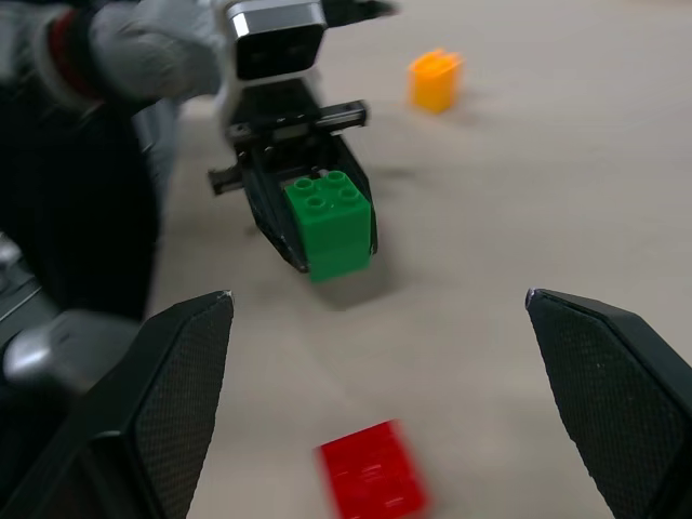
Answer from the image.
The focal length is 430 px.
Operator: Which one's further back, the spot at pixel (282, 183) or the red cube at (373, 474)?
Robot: the spot at pixel (282, 183)
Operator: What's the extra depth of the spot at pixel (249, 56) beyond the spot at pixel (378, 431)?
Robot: 5.5 centimeters
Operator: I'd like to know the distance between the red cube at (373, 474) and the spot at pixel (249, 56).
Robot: 19.1 centimeters
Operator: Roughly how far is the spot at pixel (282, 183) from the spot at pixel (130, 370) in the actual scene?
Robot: 18.9 centimeters
